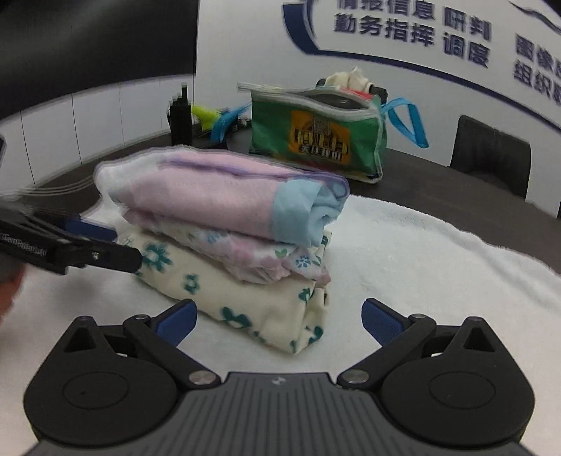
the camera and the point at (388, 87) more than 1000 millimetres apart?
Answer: Yes.
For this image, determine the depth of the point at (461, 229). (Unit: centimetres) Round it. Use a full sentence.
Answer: From where the picture was taken, the point at (461, 229) is about 33 centimetres away.
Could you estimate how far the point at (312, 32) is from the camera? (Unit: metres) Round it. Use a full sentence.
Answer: Relative to the camera, the point at (312, 32) sits at a depth of 1.80 metres.
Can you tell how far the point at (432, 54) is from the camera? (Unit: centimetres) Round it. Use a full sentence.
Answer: The estimated depth of the point at (432, 54) from the camera is 142 centimetres.
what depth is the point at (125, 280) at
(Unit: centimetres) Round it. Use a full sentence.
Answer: The point at (125, 280) appears at a camera distance of 21 centimetres.
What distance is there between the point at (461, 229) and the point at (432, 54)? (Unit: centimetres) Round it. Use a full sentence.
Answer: The straight-line distance between the point at (461, 229) and the point at (432, 54) is 205 centimetres.
